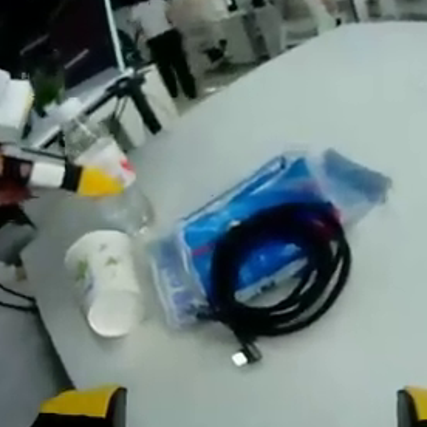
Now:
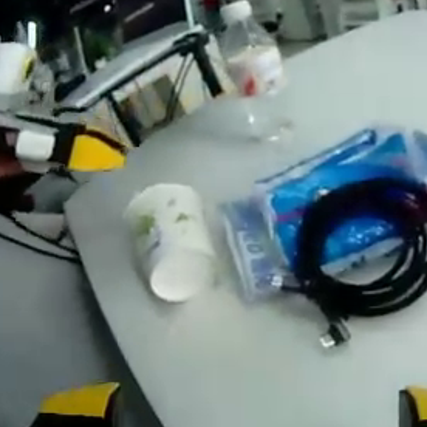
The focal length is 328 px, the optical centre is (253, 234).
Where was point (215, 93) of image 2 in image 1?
[155, 130]
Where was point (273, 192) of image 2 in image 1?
[185, 229]
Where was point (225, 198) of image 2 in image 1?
[151, 238]
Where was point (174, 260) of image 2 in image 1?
[106, 301]
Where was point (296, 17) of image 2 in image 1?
[239, 42]
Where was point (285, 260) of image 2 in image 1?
[202, 291]
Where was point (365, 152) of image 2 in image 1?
[275, 179]
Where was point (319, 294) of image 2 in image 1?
[230, 320]
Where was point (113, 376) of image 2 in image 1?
hidden
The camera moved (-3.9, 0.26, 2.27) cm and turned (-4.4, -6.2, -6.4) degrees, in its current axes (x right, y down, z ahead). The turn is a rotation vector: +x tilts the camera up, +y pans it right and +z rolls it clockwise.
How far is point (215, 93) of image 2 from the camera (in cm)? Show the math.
Match in image 1: (155, 130)
Lens distortion: too large to triangulate
Depth by eye ≈ 73.0 cm
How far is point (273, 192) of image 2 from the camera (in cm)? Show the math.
Match in image 1: (185, 229)
Lens distortion: small
Corrected for the turn = (185, 229) rotated by (4.4, 6.2, 6.4) degrees = (223, 199)
Disparity in x = 223 - 273 = -50 px
Pixels from centre = 223 - 253 = -30 px
Depth = (focal length · move right - pixels from centre · move ahead) / disparity = (328 · (-3.9) - (-30) · 2.27) / (-50) = (-1279.2 - (-68.1)) / (-50) = -1211.1 / (-50) = 24.2 cm
